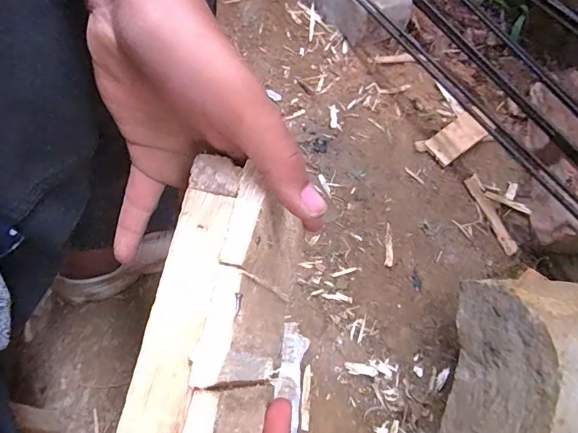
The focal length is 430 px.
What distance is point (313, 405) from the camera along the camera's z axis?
0.513 meters

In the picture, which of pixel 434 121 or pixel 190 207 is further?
pixel 434 121

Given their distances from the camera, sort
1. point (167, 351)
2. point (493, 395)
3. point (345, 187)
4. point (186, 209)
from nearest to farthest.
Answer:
point (167, 351), point (186, 209), point (493, 395), point (345, 187)

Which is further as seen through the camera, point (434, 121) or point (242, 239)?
point (434, 121)

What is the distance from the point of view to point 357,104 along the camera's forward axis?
759 millimetres

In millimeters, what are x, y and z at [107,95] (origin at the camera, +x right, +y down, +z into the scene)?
(-91, -61, 216)

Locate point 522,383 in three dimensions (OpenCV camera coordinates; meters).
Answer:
(0.208, 0.149, 0.377)

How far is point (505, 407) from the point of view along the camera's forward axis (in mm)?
378

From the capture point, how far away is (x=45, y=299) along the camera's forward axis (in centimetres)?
59.8

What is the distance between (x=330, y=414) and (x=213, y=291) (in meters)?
0.390

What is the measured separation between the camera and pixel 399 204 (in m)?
0.644

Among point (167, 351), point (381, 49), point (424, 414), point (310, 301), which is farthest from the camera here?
point (381, 49)

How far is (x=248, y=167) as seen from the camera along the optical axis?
19.9 centimetres

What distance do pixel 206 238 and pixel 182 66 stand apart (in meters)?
0.074

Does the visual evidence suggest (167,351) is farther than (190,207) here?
No

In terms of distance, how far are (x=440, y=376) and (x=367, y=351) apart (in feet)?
0.302

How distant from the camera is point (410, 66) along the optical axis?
2.594ft

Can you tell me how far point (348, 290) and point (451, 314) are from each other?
0.449 ft

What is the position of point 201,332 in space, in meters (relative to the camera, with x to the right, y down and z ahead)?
(-0.037, 0.049, 0.179)

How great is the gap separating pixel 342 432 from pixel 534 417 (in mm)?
219

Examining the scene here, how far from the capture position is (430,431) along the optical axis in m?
0.493

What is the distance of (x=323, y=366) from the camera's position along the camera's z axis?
0.537m
